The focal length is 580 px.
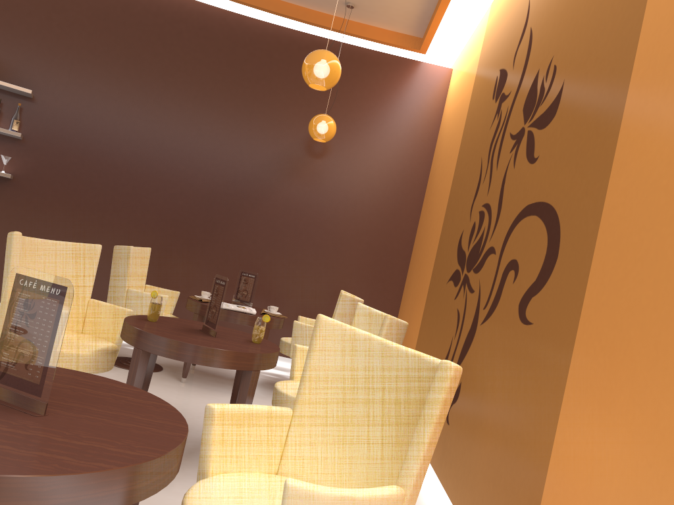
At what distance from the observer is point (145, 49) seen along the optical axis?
6408 mm

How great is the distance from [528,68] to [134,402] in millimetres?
3024

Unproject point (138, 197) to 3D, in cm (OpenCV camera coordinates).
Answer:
(-219, -61, 643)

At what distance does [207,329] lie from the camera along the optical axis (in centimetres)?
331

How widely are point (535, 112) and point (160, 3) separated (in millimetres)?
4836

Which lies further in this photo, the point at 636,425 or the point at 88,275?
the point at 88,275

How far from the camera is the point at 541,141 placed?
9.91 ft

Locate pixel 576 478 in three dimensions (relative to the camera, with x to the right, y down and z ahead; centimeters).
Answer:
(78, 73, 189)

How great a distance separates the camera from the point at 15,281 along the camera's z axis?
58.3 inches

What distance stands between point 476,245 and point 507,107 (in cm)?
94

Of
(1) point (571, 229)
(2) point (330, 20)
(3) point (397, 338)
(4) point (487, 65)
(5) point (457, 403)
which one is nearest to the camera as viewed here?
(1) point (571, 229)

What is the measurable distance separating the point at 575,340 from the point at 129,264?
368cm

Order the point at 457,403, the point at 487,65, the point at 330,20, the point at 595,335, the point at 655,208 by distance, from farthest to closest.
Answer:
the point at 330,20 > the point at 487,65 > the point at 457,403 > the point at 595,335 > the point at 655,208

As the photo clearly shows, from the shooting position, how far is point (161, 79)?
6.46 m

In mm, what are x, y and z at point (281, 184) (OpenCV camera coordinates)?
(-638, -781, 6690)

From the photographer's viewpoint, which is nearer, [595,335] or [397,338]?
[595,335]

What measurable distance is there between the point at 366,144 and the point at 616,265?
503cm

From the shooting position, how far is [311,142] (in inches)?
265

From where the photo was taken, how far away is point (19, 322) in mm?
1464

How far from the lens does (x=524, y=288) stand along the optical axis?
2779 millimetres

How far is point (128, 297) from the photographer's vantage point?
15.6 feet

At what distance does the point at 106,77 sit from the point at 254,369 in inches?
181

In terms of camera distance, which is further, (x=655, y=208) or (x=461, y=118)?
(x=461, y=118)
